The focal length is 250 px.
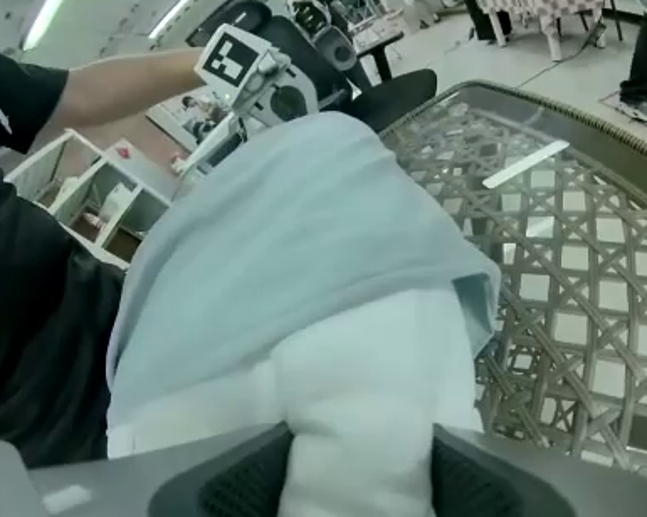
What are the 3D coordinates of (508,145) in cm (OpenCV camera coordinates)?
(21.4, -14.6, 25.1)

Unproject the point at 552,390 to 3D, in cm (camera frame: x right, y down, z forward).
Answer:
(14.9, 8.2, 11.1)

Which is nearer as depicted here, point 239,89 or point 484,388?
point 484,388

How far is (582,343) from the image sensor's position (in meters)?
0.113

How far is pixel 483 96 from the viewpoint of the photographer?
12.59 inches

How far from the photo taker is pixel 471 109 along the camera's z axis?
324mm

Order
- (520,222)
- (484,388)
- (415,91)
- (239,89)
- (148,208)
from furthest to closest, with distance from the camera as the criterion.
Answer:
(148,208), (415,91), (239,89), (520,222), (484,388)

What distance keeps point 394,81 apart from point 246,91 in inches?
41.48

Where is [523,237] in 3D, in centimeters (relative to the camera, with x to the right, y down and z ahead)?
(17.4, -2.5, 18.5)

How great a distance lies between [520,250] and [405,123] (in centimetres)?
31.3

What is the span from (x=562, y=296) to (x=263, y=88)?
414 mm

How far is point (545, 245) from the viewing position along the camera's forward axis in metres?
0.167

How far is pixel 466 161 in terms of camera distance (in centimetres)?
27.9

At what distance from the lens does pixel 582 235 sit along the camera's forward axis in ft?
0.488

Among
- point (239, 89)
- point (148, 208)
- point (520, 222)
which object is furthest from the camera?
point (148, 208)

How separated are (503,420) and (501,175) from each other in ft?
0.801

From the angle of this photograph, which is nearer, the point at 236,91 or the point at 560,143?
the point at 560,143

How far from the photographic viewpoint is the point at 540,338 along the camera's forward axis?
135mm

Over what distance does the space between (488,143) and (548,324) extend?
24.3cm

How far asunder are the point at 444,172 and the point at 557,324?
0.224 m

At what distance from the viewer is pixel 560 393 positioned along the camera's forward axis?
0.106 metres

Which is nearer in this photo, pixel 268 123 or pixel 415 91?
pixel 268 123

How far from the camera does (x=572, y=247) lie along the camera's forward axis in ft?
0.494
